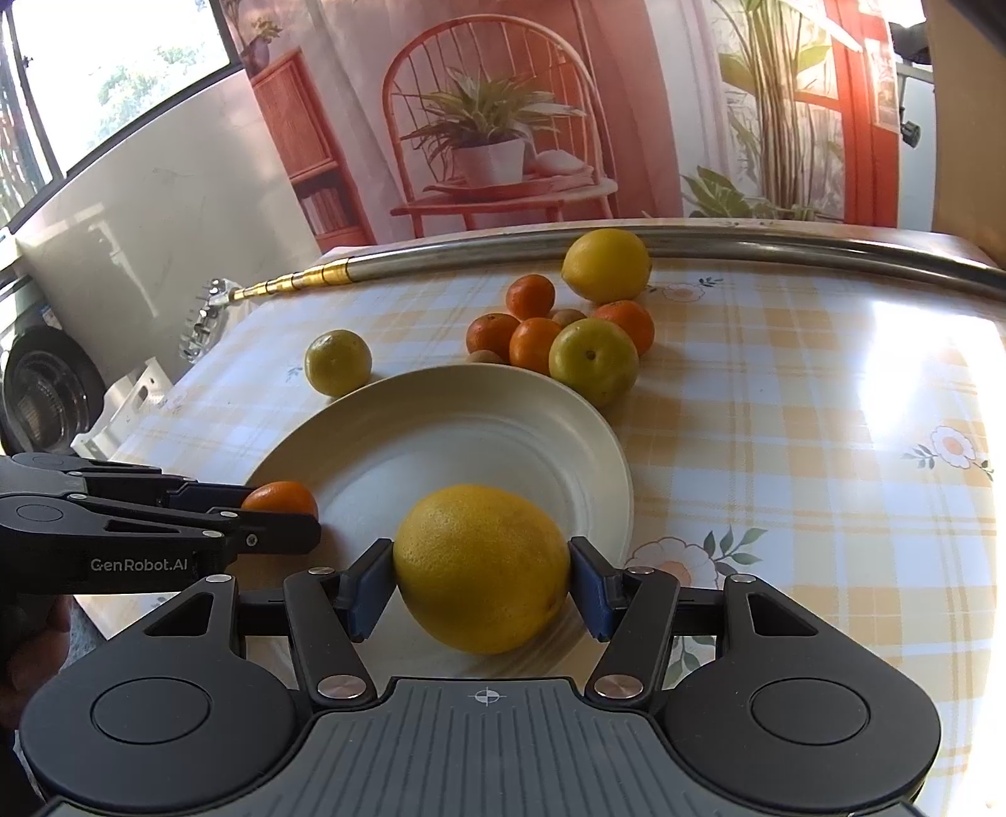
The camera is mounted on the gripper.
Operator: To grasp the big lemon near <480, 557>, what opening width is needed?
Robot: 4.8 centimeters.
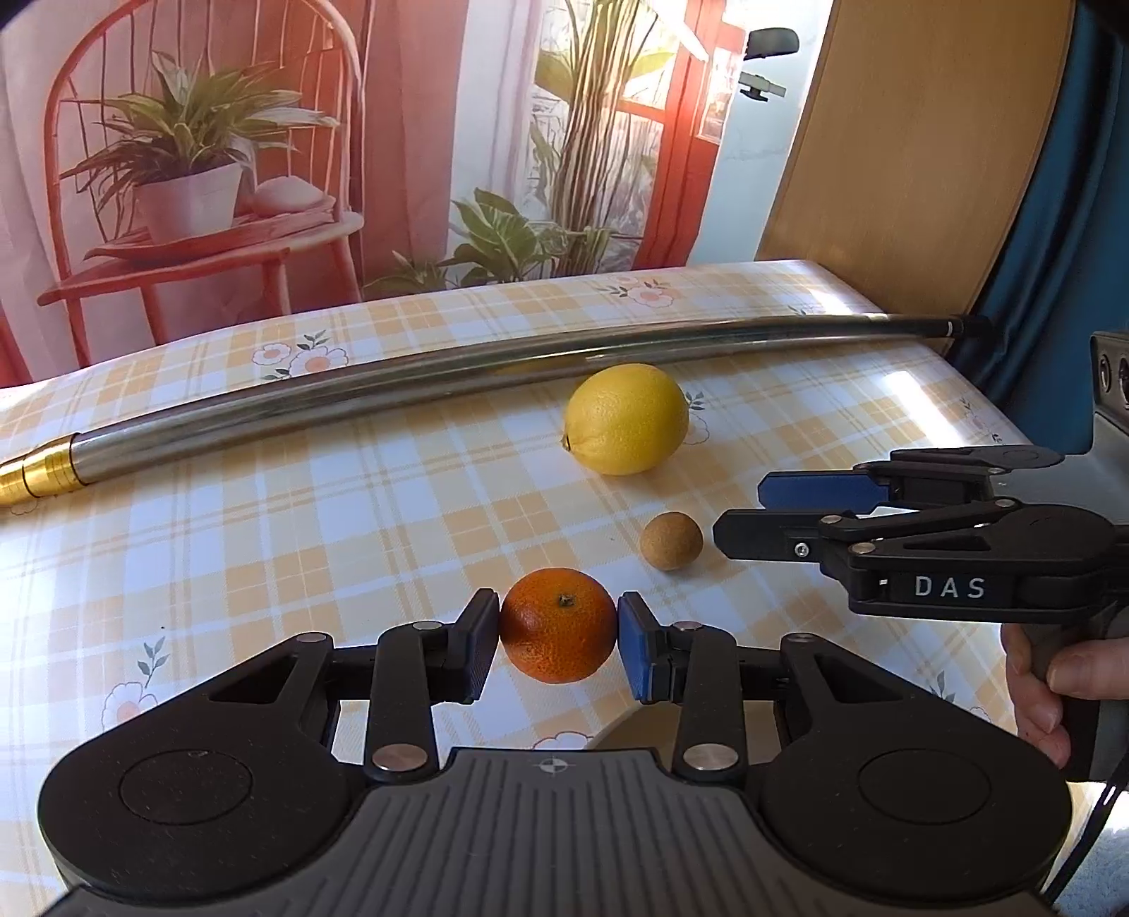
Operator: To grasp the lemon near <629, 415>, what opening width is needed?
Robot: 6.0 centimeters.
